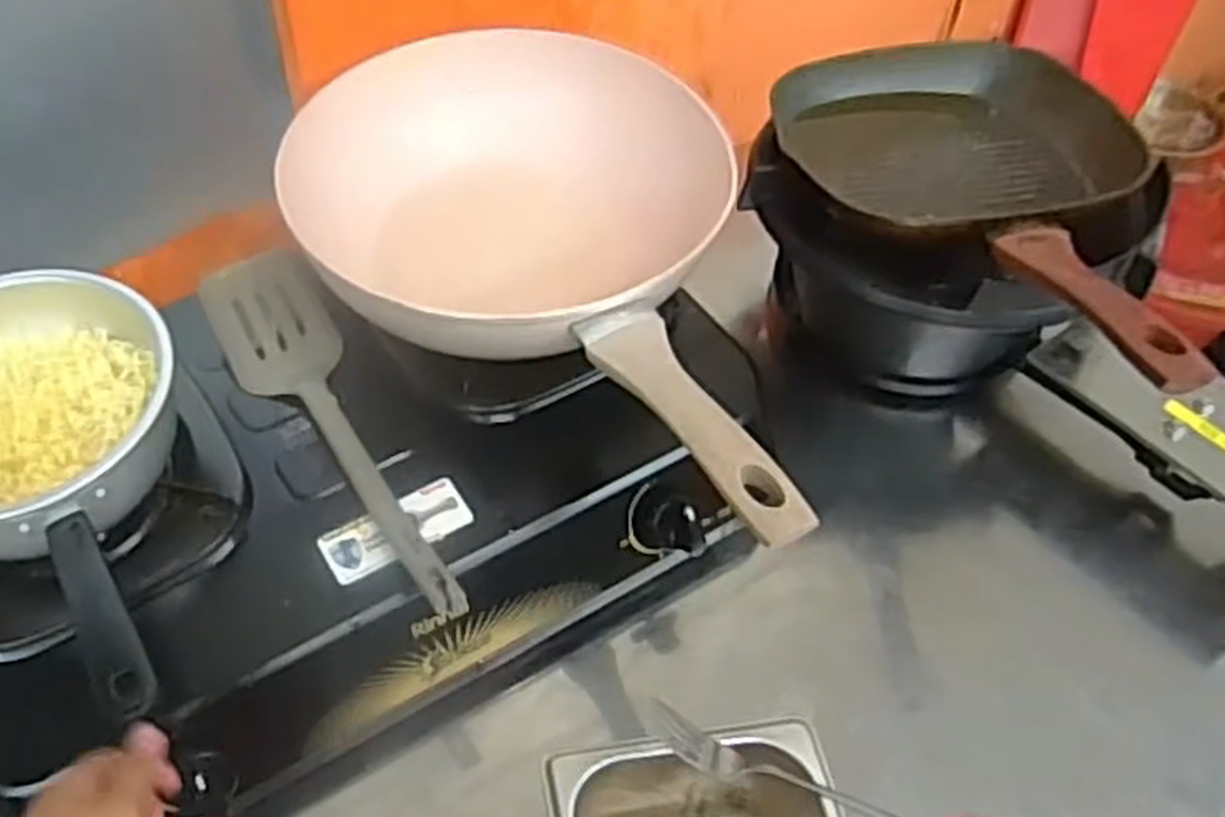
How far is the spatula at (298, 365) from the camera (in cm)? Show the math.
Edges: (262, 253), (440, 622)
True span ≈ 27.6 cm
Span in the image = √((440 − 262)² + (622 − 253)²) = 410 px
Focal length ≈ 1020 px
Depth = focal length × true span ÷ span in the image = 1020 × 27.6 ÷ 410 = 68.7 cm
